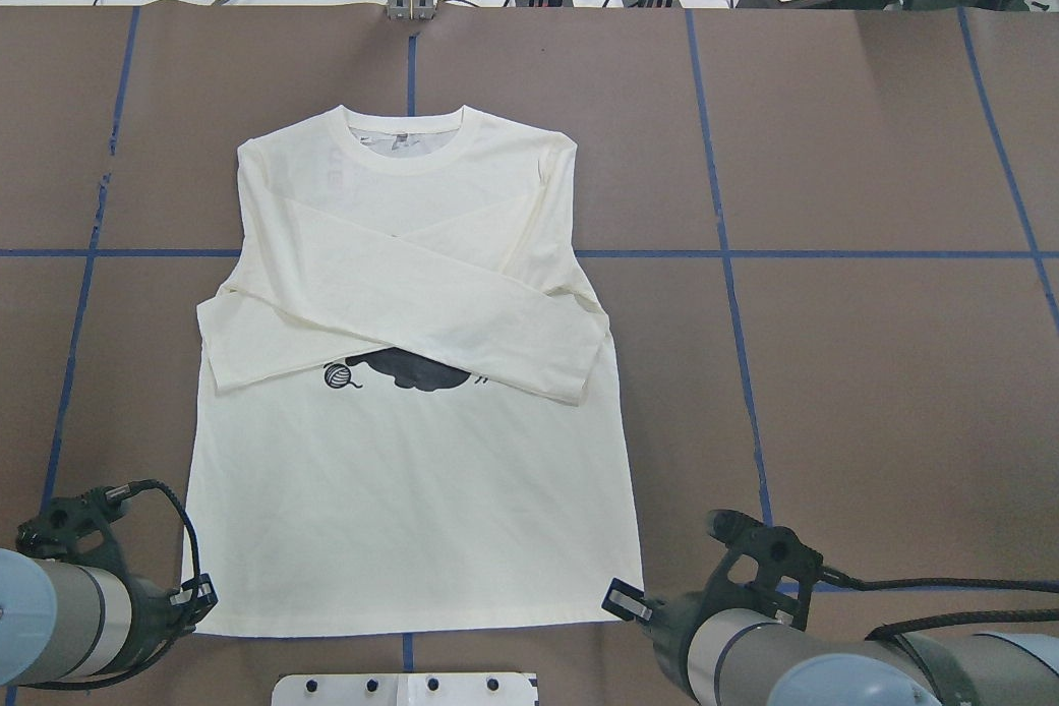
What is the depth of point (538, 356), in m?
0.847
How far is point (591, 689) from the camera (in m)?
0.728
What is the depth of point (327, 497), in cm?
79.0
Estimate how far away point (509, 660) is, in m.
0.735
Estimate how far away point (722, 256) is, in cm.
90.1
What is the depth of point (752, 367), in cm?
85.2
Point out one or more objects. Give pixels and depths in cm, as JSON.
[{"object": "cream long-sleeve cat shirt", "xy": [403, 346], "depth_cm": 84.9}]
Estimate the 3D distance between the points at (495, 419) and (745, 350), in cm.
31.7
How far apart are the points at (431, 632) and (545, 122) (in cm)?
66.5
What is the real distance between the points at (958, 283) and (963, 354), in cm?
9.8
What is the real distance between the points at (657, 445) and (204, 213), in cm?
63.2
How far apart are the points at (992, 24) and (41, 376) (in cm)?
138.3
